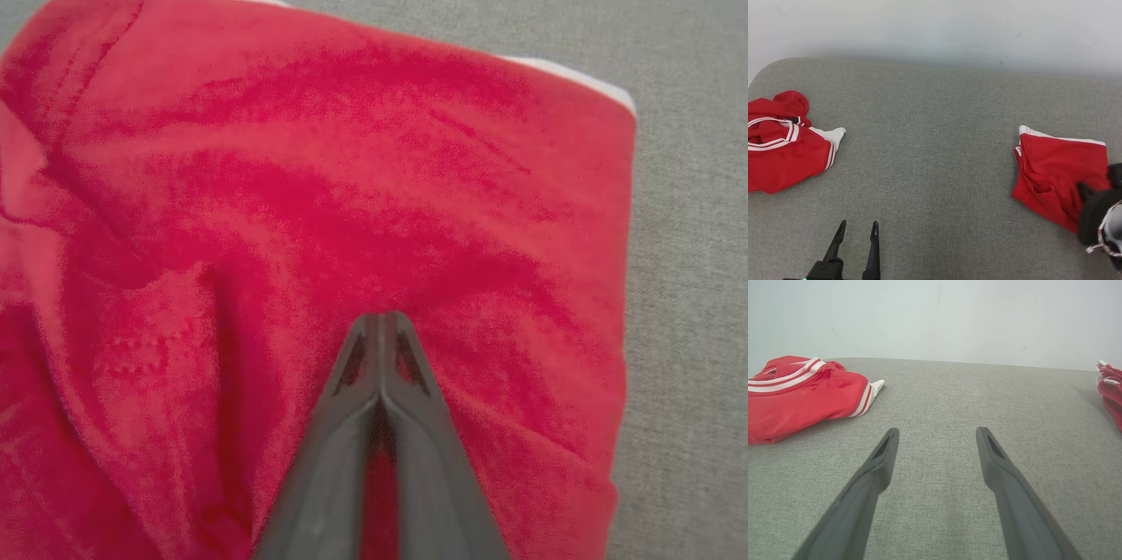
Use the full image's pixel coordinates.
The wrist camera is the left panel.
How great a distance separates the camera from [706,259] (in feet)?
0.464

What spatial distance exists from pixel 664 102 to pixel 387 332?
0.156 m

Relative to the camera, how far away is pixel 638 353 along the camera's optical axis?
129 millimetres

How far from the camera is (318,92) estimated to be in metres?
0.139

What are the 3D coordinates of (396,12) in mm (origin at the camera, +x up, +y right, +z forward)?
(117, 10, 208)

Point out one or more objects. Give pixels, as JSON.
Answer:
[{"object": "folded plain red cloth garment", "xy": [322, 203]}]

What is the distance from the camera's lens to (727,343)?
129 millimetres

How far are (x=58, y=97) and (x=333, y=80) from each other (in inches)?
3.12

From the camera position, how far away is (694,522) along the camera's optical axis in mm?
110

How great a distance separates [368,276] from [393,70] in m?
0.063

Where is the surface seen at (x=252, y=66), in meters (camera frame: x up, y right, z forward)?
(0.062, -0.035, 0.138)

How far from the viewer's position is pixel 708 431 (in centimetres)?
11.9

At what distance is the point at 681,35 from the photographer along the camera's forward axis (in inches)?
7.74

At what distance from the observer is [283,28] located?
13.9cm

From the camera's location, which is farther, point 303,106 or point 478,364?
point 303,106

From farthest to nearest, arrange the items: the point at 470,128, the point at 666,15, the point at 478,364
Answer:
the point at 666,15, the point at 470,128, the point at 478,364

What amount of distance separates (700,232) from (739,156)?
4.1 centimetres

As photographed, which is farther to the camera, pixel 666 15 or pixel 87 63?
pixel 666 15
